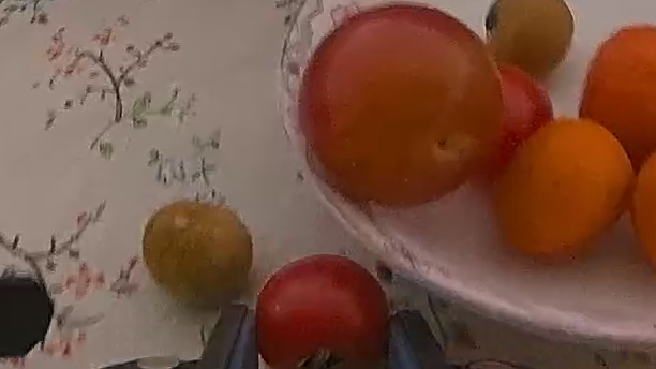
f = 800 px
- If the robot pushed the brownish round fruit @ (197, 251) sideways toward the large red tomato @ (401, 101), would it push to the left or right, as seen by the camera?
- Right
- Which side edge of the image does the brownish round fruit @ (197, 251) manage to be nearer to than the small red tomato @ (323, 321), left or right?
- Left
